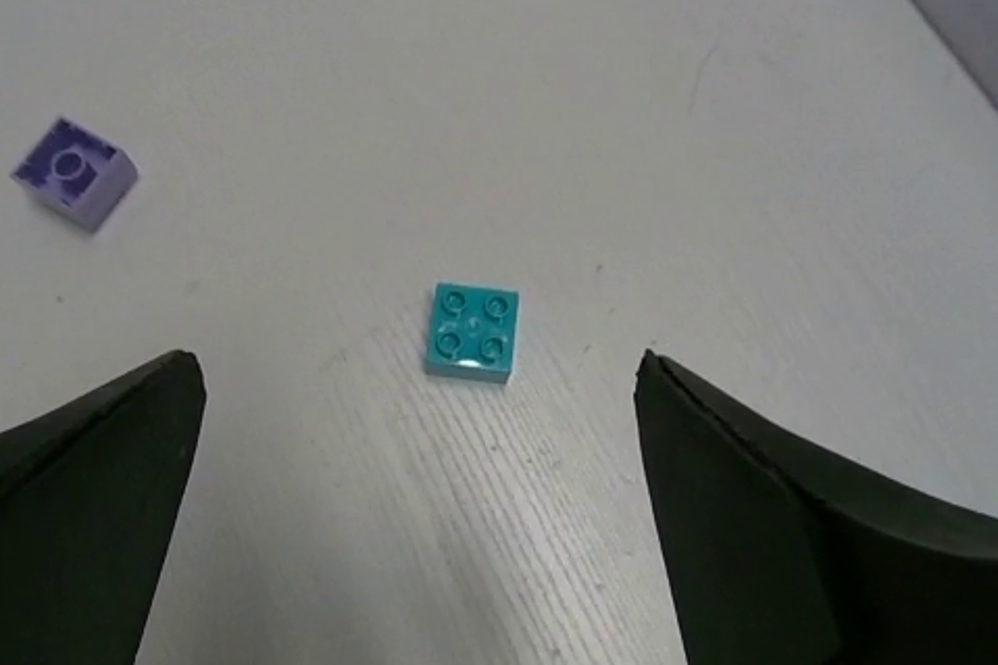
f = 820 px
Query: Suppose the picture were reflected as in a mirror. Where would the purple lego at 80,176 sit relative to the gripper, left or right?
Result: Right.
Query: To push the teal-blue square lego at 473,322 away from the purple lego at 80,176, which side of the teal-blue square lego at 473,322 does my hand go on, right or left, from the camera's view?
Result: Left.
